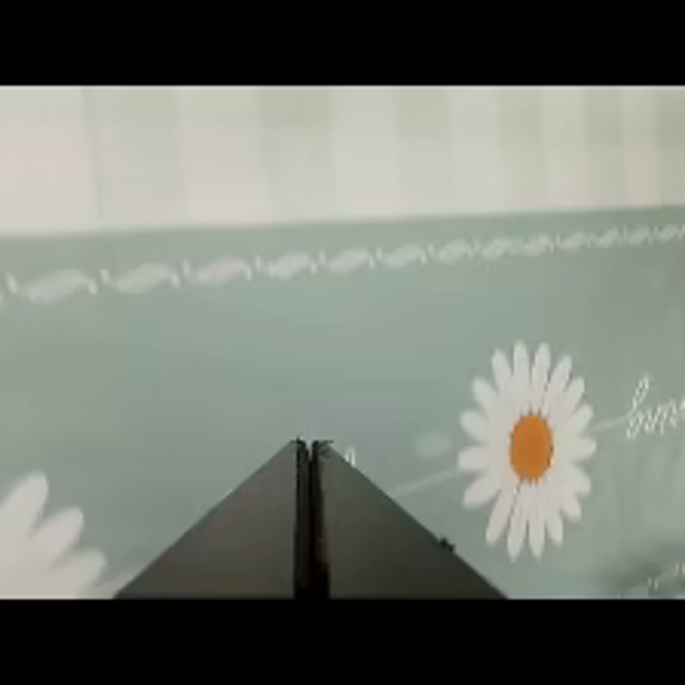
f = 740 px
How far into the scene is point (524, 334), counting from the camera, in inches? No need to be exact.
The depth is 17in.
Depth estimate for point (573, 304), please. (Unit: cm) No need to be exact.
Roughly 45cm from the viewpoint.
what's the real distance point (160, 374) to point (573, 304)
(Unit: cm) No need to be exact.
I get 27cm.
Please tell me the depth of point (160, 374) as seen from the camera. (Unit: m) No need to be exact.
Somewhere near 0.30m.
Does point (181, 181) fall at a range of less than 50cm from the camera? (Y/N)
Y.
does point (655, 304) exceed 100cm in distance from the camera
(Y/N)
N.
